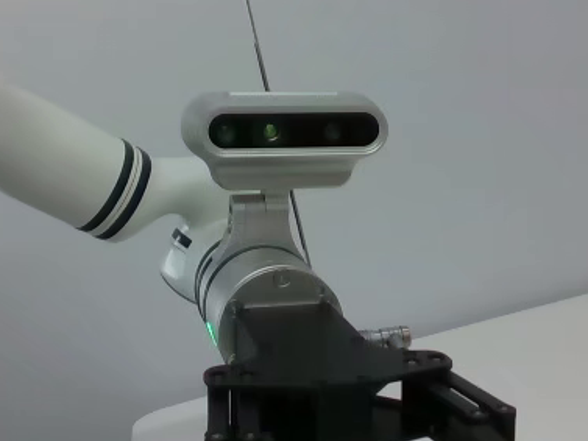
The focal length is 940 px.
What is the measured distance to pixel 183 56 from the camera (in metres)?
0.861

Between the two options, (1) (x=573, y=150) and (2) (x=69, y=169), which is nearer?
(2) (x=69, y=169)

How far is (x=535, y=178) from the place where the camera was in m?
0.914

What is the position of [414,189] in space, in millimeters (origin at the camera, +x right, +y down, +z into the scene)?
(115, -30, 902)

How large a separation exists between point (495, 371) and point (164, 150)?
351 mm

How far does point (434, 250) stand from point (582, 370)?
20.7 cm

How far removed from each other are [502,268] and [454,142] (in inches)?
5.20

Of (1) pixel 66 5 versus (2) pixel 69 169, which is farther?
(1) pixel 66 5

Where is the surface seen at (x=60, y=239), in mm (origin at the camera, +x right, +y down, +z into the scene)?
(-215, 17, 871)

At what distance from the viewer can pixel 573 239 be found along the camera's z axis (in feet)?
3.034

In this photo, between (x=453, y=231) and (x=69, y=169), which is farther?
(x=453, y=231)

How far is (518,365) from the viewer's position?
0.784 m

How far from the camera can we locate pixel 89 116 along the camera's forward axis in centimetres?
85.7

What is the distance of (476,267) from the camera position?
91.7 centimetres

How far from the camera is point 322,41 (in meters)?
0.874

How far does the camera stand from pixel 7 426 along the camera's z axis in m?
0.886

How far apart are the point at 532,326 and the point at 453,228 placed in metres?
0.116

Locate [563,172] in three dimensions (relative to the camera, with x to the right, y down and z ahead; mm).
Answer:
(261, -47, 916)

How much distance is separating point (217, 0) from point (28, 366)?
1.246ft

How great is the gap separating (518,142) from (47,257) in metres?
0.457

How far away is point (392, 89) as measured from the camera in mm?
887
